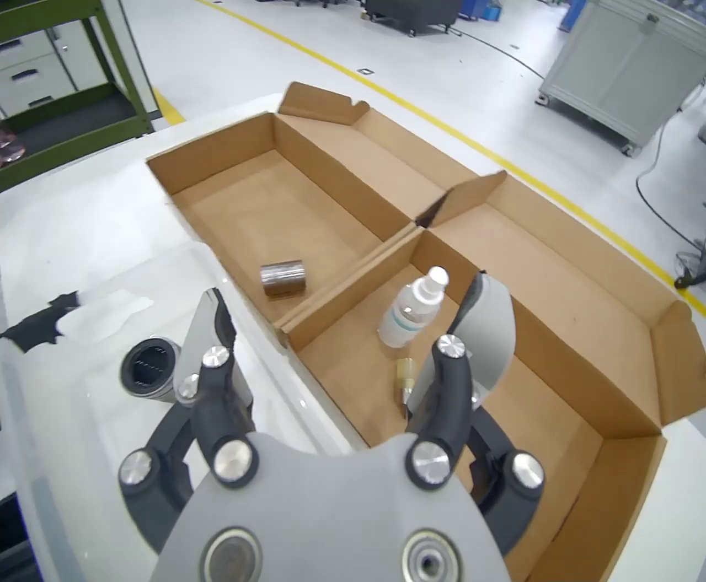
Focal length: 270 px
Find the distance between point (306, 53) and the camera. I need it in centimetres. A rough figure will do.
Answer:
approximately 217 cm
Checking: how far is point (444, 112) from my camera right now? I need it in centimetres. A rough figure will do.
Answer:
approximately 176 cm
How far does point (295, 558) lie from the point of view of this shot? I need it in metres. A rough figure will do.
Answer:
approximately 0.04 m
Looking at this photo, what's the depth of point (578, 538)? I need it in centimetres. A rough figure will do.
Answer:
approximately 20 cm
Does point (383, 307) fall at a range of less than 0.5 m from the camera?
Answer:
yes
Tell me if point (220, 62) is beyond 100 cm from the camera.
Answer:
yes
